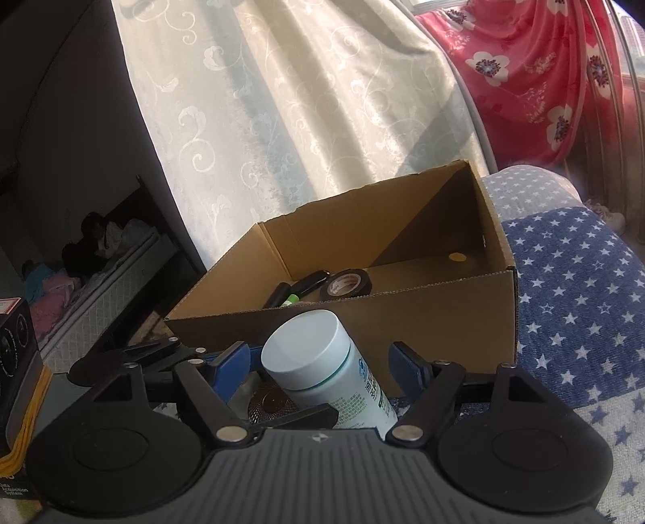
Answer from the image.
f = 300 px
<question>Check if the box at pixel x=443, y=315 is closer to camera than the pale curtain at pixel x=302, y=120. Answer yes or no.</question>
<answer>Yes</answer>
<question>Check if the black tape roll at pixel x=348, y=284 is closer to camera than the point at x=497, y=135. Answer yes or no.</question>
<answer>Yes</answer>
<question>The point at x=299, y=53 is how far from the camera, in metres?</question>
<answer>0.768 metres</answer>
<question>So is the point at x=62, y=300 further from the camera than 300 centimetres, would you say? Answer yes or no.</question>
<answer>No</answer>
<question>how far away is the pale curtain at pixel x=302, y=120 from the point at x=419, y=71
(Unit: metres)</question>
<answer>0.476 metres</answer>
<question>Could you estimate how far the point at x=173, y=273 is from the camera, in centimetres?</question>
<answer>222.4 centimetres</answer>
